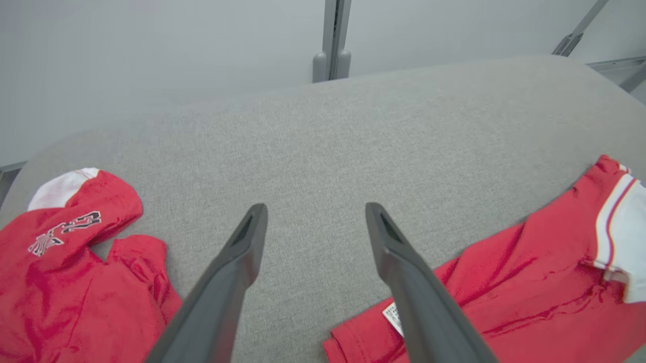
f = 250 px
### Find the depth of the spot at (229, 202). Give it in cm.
26.1 centimeters

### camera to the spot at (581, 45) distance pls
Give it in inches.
36.5 inches

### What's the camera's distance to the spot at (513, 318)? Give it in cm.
19.8 centimeters

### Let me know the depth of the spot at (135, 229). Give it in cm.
24.2 centimeters

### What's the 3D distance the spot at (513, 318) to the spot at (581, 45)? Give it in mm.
1340 millimeters

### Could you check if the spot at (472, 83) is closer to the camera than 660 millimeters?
yes

